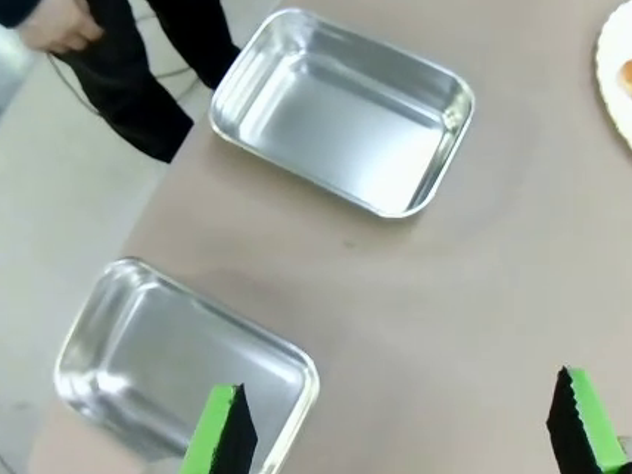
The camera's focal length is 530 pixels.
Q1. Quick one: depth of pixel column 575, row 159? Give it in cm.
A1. 42 cm.

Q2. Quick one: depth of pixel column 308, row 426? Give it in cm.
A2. 40 cm.

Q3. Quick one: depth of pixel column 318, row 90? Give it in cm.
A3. 46 cm.

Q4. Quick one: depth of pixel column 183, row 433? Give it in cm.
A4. 40 cm.

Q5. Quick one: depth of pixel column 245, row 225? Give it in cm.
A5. 44 cm.

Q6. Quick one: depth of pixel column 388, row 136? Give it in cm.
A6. 44 cm.

